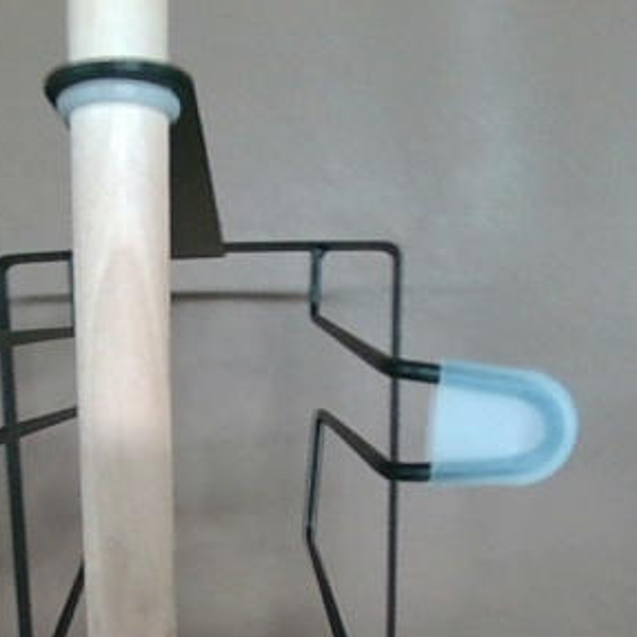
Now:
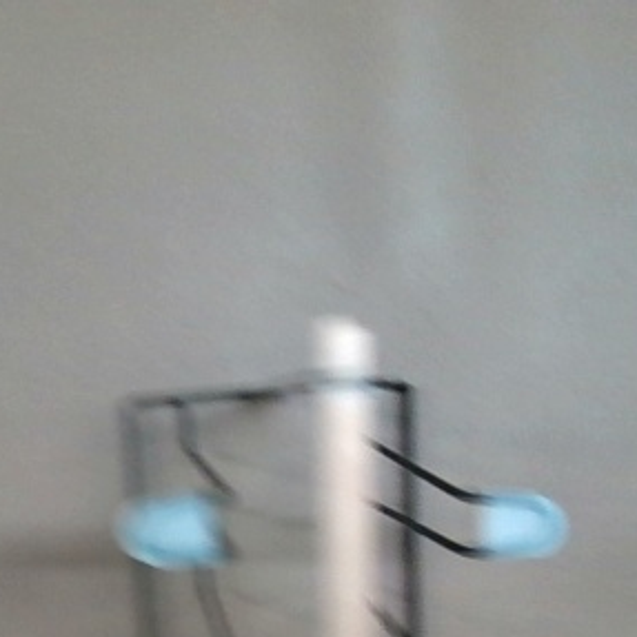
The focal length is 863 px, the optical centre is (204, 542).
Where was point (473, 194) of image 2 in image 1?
[554, 119]
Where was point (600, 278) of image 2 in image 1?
out of view
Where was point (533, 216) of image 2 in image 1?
[625, 142]
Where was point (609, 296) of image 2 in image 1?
out of view
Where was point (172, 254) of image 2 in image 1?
hidden
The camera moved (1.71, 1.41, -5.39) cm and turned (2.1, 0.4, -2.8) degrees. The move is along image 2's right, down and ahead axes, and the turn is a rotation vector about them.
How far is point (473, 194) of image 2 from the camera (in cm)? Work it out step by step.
Match in image 1: (554, 119)
Lens distortion: small
Corrected for the turn = (554, 119) rotated by (-2.1, -0.4, 2.8) degrees = (560, 176)
Parallax in x = 560 - 473 = 87 px
Pixels from centre = 560 - 204 = 356 px
Depth = (focal length * move right - pixels from centre * move ahead) / parallax = (863 * 1.71 - 356 * (-5.39)) / 87 = (1475.73 - (-1918.84)) / 87 = 3394.57 / 87 = 39.0 cm
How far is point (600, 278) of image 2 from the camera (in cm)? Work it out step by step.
Match in image 1: out of view, so can't triangulate
Estimated depth ~ 39.6 cm
